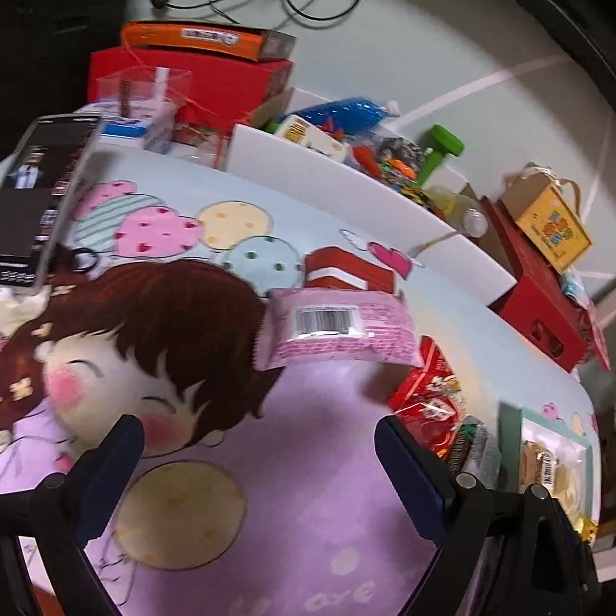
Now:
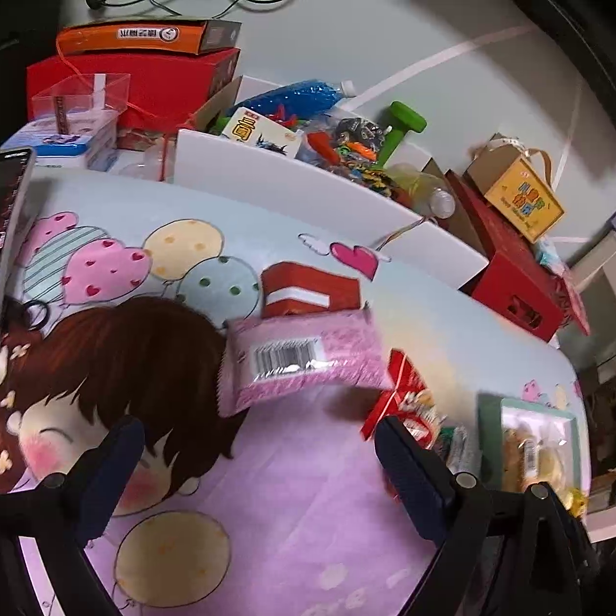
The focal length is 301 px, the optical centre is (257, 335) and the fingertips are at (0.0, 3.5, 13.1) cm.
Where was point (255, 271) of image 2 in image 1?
[299, 253]
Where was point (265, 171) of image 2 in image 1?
[313, 171]
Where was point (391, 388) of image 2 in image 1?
[421, 367]
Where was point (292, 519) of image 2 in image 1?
[312, 491]
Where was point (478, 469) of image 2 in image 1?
[495, 475]
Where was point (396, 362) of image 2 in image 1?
[426, 347]
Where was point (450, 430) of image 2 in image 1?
[472, 426]
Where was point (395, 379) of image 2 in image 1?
[425, 360]
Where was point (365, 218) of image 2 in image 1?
[401, 225]
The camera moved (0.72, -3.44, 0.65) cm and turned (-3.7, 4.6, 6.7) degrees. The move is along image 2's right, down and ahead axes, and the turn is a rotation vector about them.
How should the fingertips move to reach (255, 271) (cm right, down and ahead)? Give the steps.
Same point in image 1: (299, 253)
Lens distortion: small
With the camera's turn undone = (299, 253) rotated by (3.7, -4.6, -6.7) degrees = (264, 229)
Shift in y = 229 − 271 = -42 px
Pixels from centre = 229 − 335 = -106 px
Depth = (focal length × move down − pixels from centre × move ahead) ÷ shift = (301 × (-3.44) − (-106) × 0.65) ÷ (-42) = (-1035.44 − (-68.9)) ÷ (-42) = -966.54 ÷ (-42) = 23.0 cm
Right of the camera = (x − centre x) × depth ÷ focal length = (255 − 257) × 23.0 ÷ 301 = -0.2 cm
Down from the camera = (y − centre y) × depth ÷ focal length = (271 − 335) × 23.0 ÷ 301 = -4.9 cm
Offset = (right, down, depth) − fingertips = (-0.2, -4.9, 23.0) − (0.0, 3.5, 13.1) = (-0.2, -8.4, 9.9) cm
Between the fingers? no
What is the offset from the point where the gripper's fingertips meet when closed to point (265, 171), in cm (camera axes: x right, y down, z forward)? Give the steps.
Same point in image 1: (313, 171)
Lens distortion: too large to triangulate
Estimated depth ≈ 26.6 cm
Right of the camera ≈ 0.8 cm
Down from the camera ≈ -16.3 cm
Offset = (right, down, depth) − fingertips = (0.8, -16.3, 26.6) − (0.0, 3.5, 13.1) = (0.8, -19.8, 13.5) cm
Between the fingers? no
